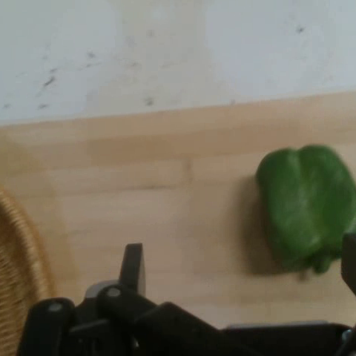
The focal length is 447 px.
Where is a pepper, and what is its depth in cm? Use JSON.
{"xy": [309, 204], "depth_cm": 29.6}
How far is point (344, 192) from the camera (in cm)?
29.6
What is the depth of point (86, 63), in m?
0.413
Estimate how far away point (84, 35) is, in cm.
42.2
